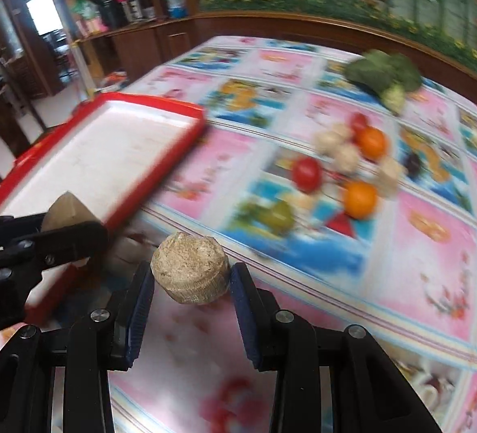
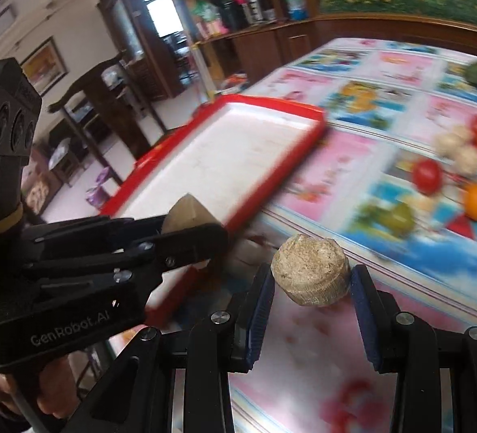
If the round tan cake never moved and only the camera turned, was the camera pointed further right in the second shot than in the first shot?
no
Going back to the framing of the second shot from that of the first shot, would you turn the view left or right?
left
